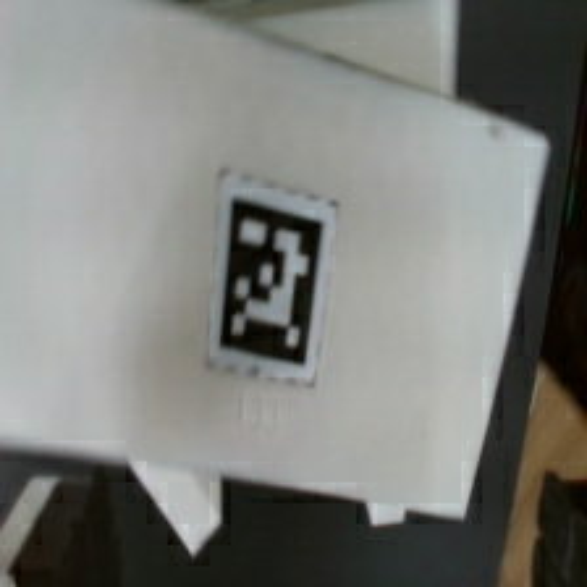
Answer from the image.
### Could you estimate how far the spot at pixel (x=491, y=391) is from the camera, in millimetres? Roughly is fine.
108

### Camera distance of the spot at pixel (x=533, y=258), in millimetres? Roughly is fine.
304

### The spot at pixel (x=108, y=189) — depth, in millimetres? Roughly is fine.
77

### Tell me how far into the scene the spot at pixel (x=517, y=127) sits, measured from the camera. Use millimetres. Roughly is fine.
93

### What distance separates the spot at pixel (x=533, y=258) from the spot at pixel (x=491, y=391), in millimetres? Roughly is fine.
232

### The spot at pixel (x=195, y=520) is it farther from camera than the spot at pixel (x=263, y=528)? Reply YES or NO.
NO

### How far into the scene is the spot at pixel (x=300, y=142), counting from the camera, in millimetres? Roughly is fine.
83

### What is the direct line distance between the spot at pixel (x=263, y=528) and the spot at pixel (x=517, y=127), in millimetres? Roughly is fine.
254

